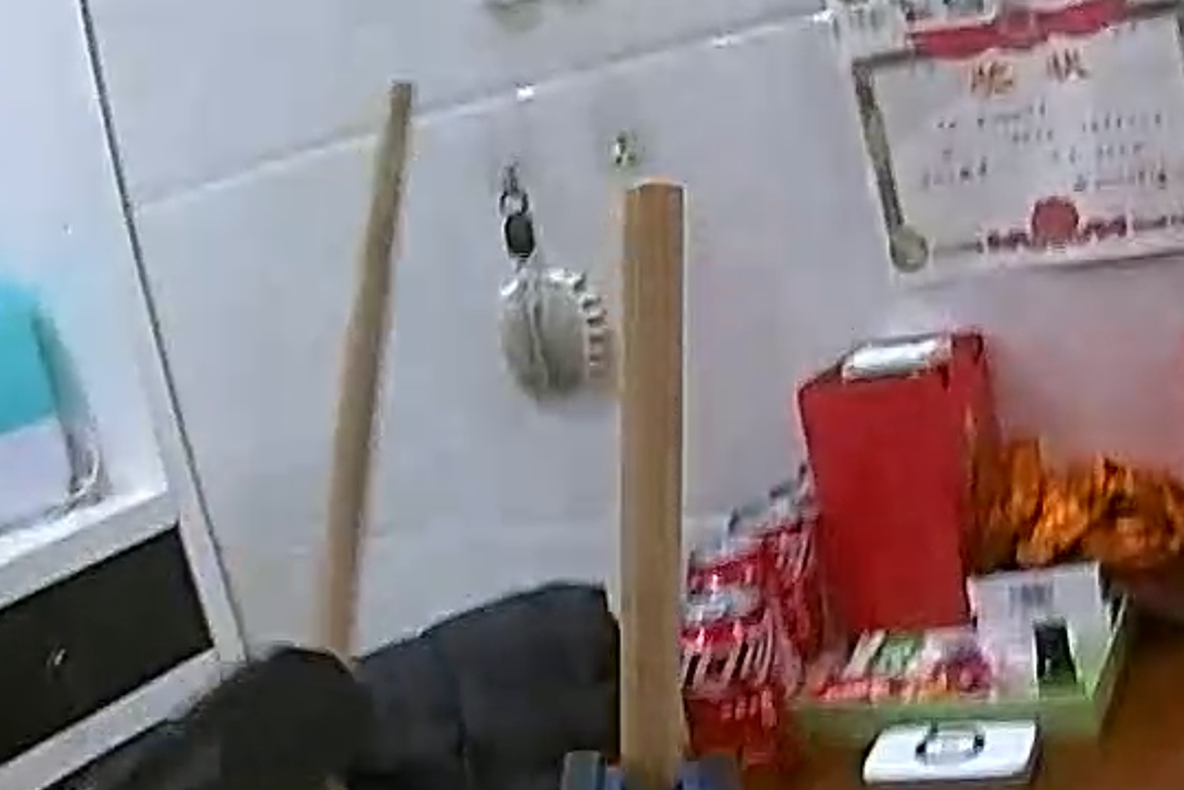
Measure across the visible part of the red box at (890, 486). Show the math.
Physical span ≈ 11.0 cm
Endpoints: (818, 495), (975, 476)
Span in pixels = √((975 - 818)² + (495 - 476)²) = 158 px
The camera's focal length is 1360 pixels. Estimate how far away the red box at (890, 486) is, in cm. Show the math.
Depth = focal length · physical span / span in pixels = 1360 · 11.0 / 158 = 94.7 cm
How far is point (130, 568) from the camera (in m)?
1.381
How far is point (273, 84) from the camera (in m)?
1.261
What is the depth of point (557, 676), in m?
0.918
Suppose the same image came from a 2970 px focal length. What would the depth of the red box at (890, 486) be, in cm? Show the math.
Depth = focal length · physical span / span in pixels = 2970 · 11.0 / 158 = 206.8 cm
